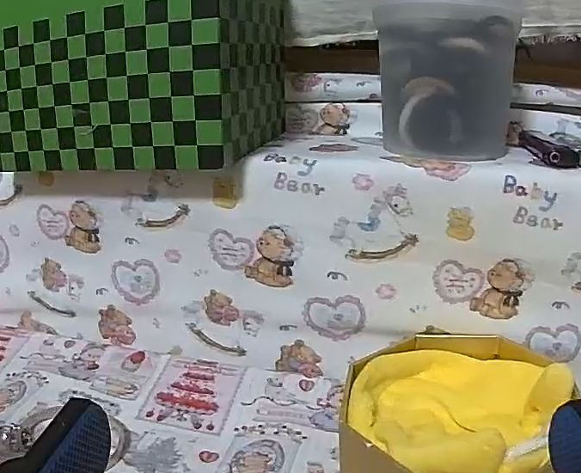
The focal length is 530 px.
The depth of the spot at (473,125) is 281 mm.
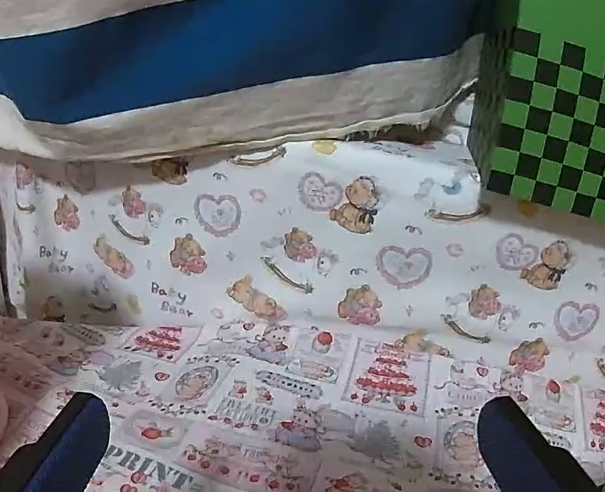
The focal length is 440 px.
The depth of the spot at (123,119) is 250 mm.
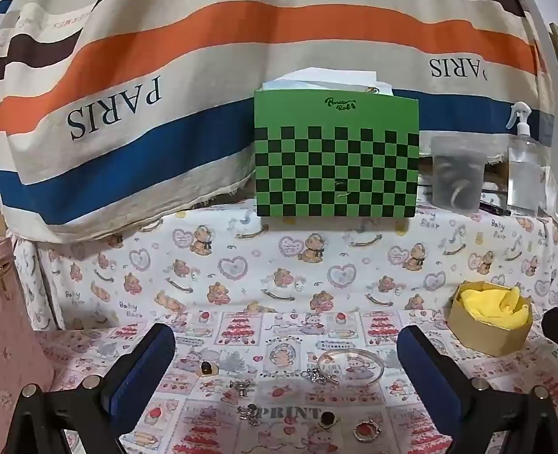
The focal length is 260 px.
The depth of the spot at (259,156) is 256 mm.
